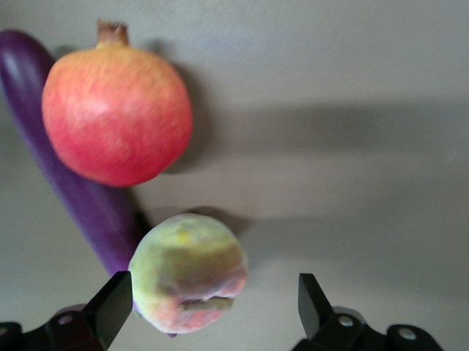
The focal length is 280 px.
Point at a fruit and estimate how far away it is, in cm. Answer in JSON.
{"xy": [187, 268], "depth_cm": 16.6}
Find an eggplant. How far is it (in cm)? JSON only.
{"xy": [98, 208], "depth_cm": 19.5}
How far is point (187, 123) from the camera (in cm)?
16.4
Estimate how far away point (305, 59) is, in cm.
17.2
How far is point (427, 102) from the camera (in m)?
0.170
